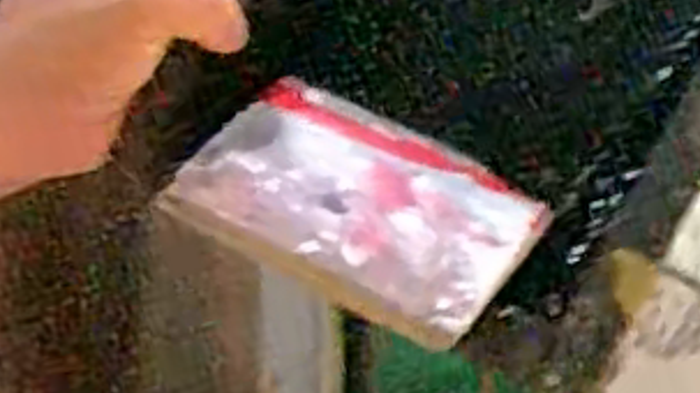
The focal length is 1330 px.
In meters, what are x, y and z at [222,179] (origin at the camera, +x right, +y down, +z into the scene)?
(-0.049, -0.007, 0.517)

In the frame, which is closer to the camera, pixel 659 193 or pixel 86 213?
pixel 659 193

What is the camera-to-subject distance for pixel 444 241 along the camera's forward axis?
1.667 ft

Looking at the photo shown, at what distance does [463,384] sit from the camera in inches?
26.63

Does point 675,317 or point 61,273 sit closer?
point 61,273

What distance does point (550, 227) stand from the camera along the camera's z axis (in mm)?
533

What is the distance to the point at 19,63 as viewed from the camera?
514 mm

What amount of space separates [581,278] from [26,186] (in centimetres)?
23.1

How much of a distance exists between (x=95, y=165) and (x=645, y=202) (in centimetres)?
22.6

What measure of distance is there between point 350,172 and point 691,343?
0.858 feet

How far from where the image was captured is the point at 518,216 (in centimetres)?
52.5

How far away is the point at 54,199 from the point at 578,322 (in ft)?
0.74

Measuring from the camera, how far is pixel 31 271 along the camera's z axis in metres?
0.57

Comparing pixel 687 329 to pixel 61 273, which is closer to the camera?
pixel 61 273

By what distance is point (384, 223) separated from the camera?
513 millimetres

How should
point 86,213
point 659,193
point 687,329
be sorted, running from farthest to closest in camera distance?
point 687,329 > point 86,213 > point 659,193

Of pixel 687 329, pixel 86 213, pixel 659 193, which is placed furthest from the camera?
pixel 687 329

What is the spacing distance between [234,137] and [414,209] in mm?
77

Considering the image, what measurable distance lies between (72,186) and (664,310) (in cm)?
31.9

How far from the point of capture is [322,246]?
498 mm

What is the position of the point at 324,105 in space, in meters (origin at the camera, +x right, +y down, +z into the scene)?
(-0.011, -0.038, 0.558)

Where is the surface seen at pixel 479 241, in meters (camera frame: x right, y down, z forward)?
(0.049, 0.017, 0.509)

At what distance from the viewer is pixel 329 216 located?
511mm
